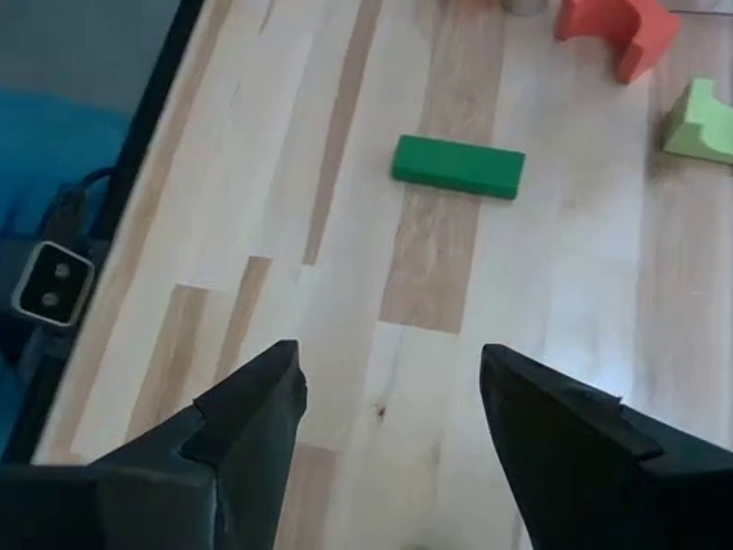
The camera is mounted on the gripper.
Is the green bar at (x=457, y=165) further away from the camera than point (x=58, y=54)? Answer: no
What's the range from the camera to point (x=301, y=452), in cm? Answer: approximately 26.2 cm
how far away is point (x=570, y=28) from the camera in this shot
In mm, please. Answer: approximately 314 mm
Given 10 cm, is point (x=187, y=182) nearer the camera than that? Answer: no
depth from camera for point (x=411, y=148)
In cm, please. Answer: approximately 29.6 cm
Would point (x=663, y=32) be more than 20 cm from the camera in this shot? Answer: yes
